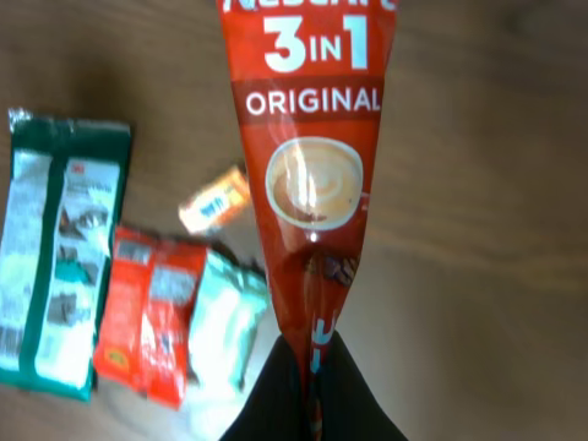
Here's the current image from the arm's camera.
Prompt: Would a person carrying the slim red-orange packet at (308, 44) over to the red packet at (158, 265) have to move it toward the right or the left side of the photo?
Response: left

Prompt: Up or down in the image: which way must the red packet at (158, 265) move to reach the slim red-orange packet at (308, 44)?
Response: up

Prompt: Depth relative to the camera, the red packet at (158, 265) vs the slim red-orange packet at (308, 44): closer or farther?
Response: farther

